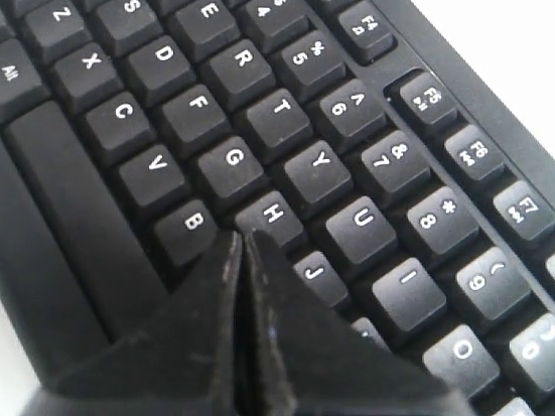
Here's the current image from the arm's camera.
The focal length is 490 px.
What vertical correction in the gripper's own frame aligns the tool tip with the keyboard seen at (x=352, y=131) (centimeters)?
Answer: Up 3.2cm.
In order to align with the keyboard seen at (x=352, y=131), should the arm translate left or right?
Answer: Right.
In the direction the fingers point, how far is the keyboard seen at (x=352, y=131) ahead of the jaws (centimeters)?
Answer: 2.9cm.
